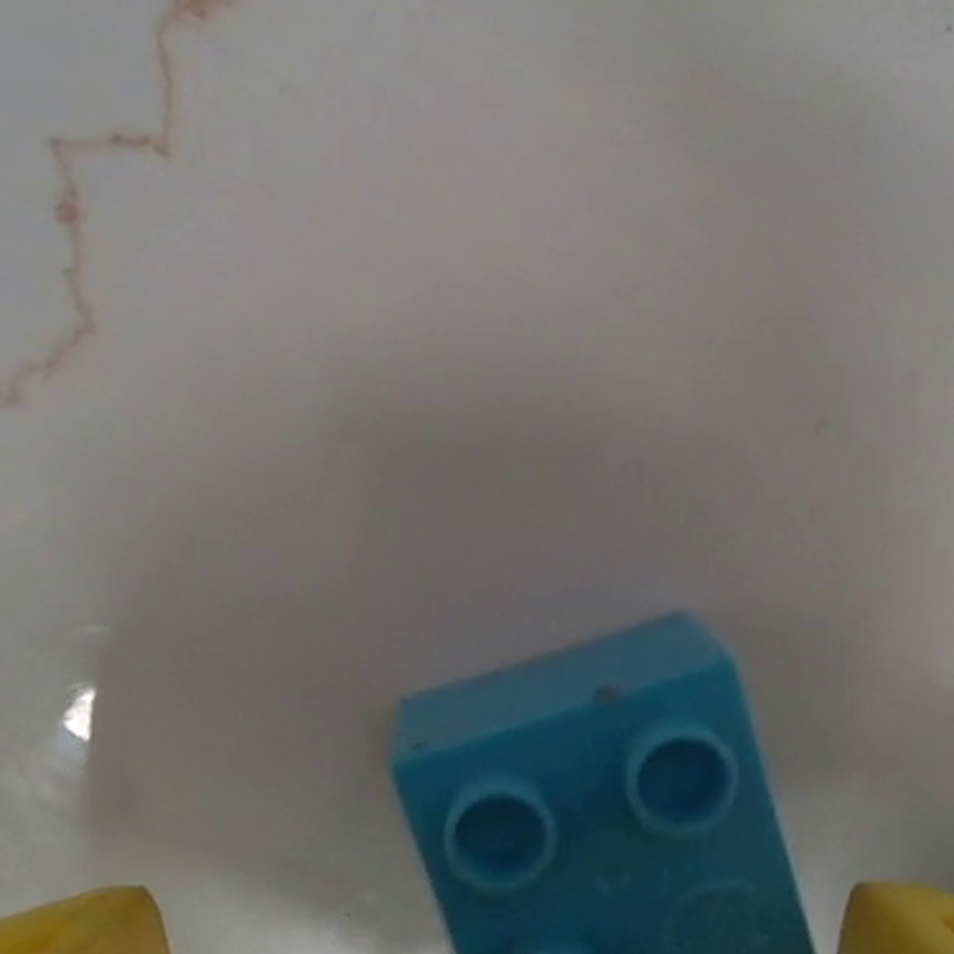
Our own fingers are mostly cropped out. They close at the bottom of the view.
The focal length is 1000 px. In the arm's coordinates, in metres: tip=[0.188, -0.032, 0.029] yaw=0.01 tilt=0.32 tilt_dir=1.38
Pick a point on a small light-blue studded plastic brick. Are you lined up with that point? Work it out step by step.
Small light-blue studded plastic brick: at (599, 835)
Spot straight below the gripper: (501, 938)
Gap right in the image ~ 0.009 m
Gap up in the image ~ 0.012 m
Image right, in the arm's axes = (cos(yaw), sin(yaw)) = (cos(0.01), sin(0.01)) = (1.000, 0.010)
Image up, in the arm's axes = (-sin(yaw), cos(yaw)) = (-0.010, 1.000)
Move = gap right * image right + gap up * image up = 0.009 * (1.000, 0.010) + 0.012 * (-0.010, 1.000) = (0.009, 0.012) m
Target = tip + move = (0.188, -0.032) + (0.009, 0.012) = (0.197, -0.020) m
Distance to move = sqrt(0.009**2 + 0.012**2) = 0.015 m
Lined up (within 0.02 m)? 0.015 < 0.02, so yes
